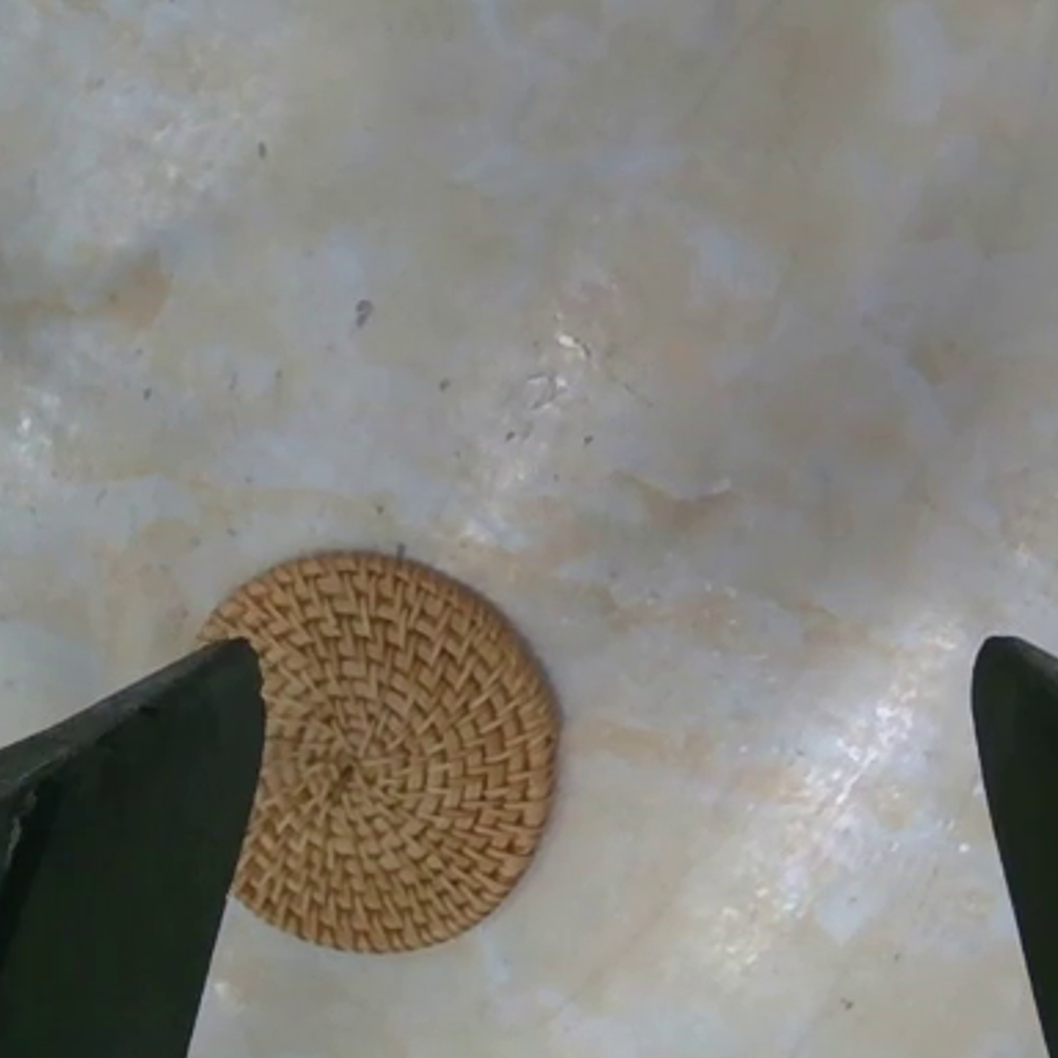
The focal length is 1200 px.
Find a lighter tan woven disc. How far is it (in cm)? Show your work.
Pixel: (400, 816)
Endpoints: (363, 554), (414, 948)
Span in the image = √((414 − 363)² + (948 − 554)²) = 397 px
Real span ≈ 9.8 cm
Distance = focal length × real span ÷ span in the image = 1200 × 9.8 ÷ 397 = 29.6 cm
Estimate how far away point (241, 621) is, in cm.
28.7
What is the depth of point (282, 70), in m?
0.27
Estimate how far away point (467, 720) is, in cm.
28.0
